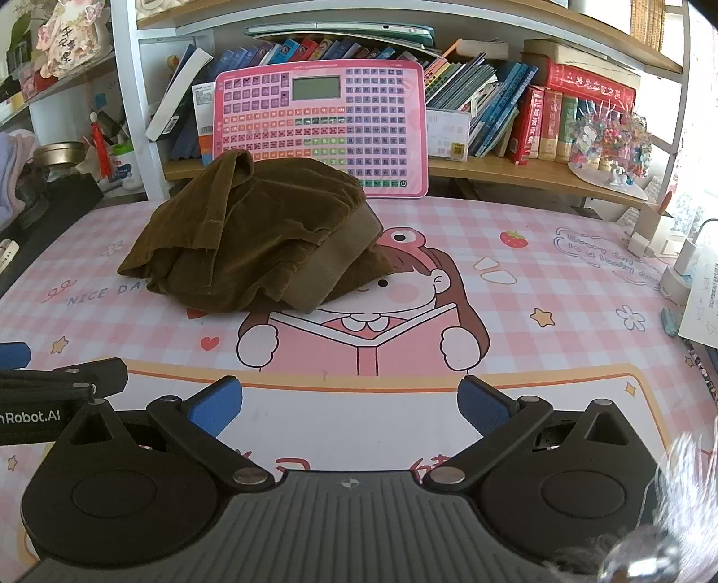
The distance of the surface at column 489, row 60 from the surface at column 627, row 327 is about 47.3 centimetres.
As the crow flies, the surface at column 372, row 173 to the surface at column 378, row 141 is 4.9 centimetres.
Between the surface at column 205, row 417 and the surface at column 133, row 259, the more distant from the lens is the surface at column 133, row 259.
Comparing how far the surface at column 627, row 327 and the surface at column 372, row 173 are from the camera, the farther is the surface at column 372, row 173.
